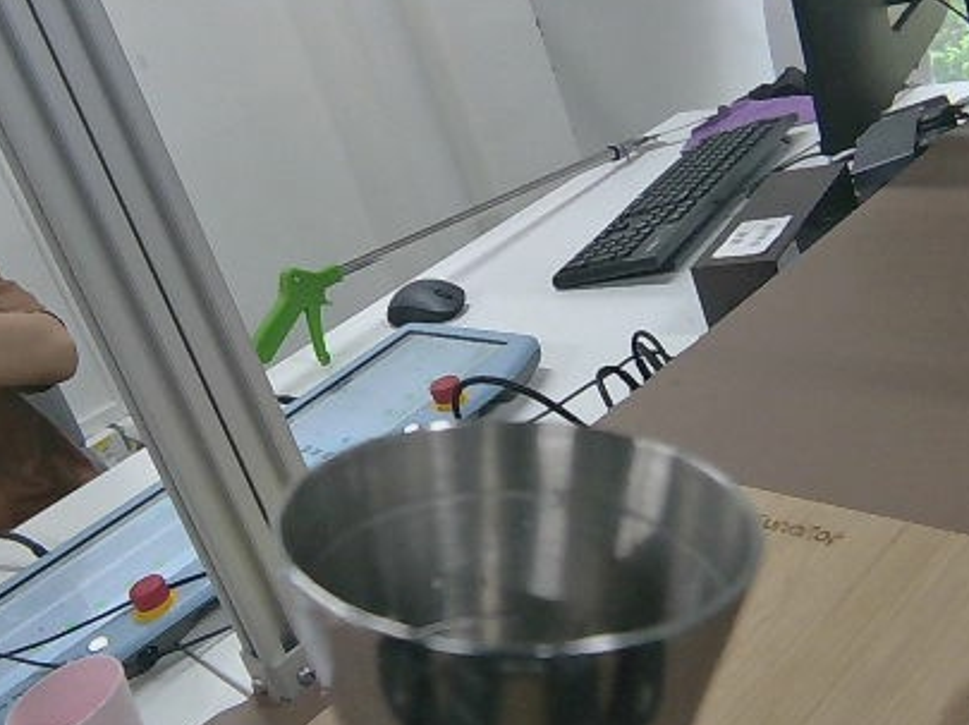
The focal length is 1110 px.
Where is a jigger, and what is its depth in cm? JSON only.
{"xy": [520, 592], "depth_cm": 13.0}
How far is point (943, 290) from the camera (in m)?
0.72
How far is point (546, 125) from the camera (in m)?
2.50
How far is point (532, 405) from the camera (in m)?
1.00
